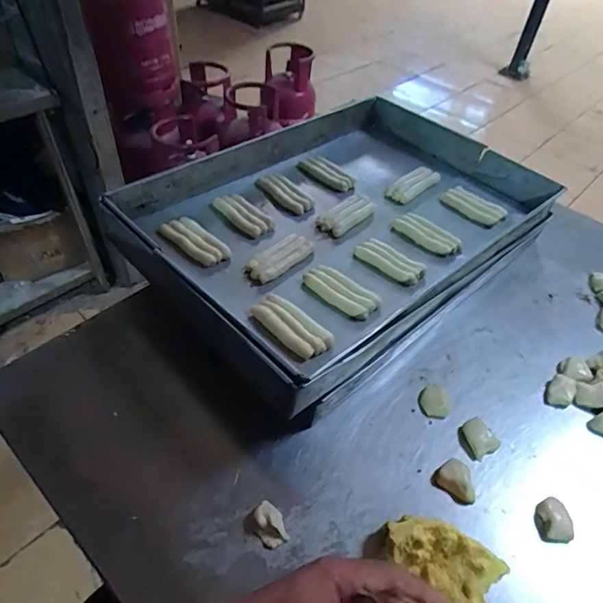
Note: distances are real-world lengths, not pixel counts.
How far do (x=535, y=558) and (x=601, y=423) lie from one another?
211 mm

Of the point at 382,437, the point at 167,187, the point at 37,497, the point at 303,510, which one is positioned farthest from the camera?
the point at 37,497

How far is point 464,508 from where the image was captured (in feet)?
1.635

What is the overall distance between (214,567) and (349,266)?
1.384ft

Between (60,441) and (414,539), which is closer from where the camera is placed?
(414,539)

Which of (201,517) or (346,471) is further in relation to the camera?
(346,471)

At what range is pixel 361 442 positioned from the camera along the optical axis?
1.783 ft

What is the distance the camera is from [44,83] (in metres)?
1.383

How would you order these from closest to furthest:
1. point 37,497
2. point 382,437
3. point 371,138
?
point 382,437 < point 371,138 < point 37,497

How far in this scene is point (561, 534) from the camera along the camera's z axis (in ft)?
1.583

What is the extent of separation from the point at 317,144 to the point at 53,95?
0.976 metres

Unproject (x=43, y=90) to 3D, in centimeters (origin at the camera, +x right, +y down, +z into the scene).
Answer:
(-78.9, -64.4, 138.5)

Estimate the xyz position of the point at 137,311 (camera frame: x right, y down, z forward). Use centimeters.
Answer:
(-23.3, 1.4, 64.3)

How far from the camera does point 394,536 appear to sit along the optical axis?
0.438m

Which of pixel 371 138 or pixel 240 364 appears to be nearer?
pixel 240 364

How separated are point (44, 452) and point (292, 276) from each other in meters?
0.409

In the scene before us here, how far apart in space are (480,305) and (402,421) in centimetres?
27.1

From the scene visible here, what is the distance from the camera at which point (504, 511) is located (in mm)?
502

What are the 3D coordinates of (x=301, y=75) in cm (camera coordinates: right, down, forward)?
(0.2, -124.7, 250.1)

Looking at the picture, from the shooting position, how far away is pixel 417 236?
71.8cm

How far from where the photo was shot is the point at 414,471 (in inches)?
20.63

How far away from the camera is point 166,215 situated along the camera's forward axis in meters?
0.729

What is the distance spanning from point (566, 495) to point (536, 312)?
308mm
